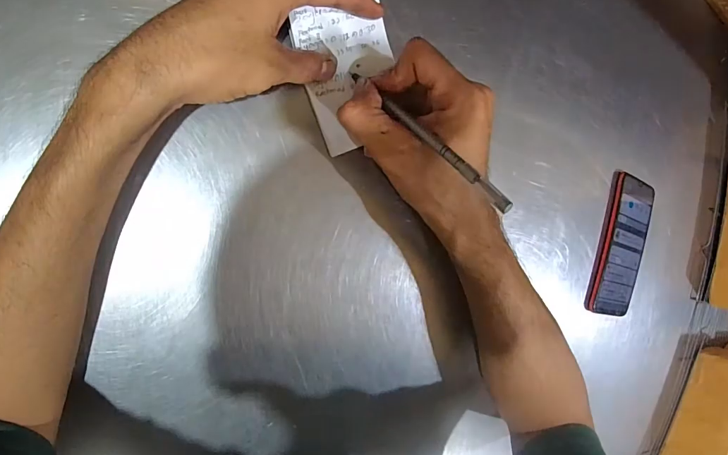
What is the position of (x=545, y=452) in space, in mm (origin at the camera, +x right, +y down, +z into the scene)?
(156, 190, 311)

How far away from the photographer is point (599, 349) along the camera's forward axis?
0.454 metres

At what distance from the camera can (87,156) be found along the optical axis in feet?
0.568

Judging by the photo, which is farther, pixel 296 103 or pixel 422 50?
pixel 296 103

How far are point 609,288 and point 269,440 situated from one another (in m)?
0.389

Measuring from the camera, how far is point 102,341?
0.259 m

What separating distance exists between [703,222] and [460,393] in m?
0.500

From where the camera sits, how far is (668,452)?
0.546 m

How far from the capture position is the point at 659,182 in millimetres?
462

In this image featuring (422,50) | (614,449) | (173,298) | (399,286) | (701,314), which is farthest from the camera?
(701,314)

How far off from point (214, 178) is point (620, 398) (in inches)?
22.21

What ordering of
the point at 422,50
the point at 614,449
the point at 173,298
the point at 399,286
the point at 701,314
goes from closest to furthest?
the point at 422,50 → the point at 173,298 → the point at 399,286 → the point at 614,449 → the point at 701,314

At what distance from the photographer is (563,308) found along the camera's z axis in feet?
1.381

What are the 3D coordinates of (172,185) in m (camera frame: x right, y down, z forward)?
(-0.127, -0.028, 0.268)

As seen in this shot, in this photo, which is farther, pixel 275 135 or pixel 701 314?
pixel 701 314

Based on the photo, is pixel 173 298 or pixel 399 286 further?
pixel 399 286

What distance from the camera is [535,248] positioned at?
39.3cm

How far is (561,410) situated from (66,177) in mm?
394

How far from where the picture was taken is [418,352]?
1.169ft

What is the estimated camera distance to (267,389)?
31.4 centimetres

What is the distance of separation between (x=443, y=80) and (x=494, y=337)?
198 mm

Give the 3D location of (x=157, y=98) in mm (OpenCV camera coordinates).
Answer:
(-98, -62, 185)

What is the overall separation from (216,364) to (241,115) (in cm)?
18.0
